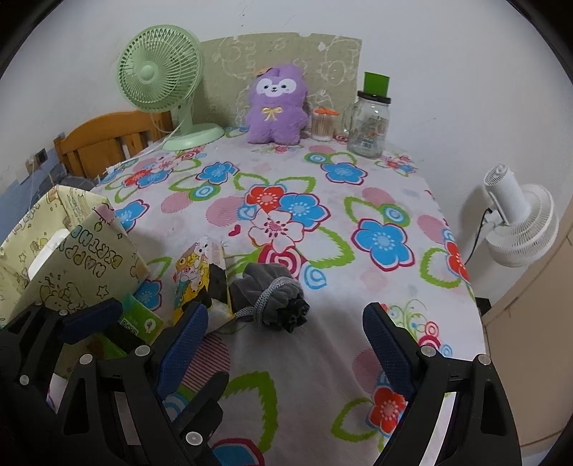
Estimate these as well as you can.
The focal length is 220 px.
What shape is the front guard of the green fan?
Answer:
Round, like a disc
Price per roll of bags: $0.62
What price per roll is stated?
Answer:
$0.62
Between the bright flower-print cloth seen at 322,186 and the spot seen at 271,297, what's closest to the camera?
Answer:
The spot seen at 271,297.
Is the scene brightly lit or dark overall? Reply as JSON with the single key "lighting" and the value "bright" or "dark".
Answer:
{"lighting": "bright"}
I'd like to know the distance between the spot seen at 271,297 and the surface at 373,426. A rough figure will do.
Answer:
126 mm.
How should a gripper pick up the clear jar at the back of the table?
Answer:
Grip it gently but securely around its body and keep it upright, as it may be breakable.
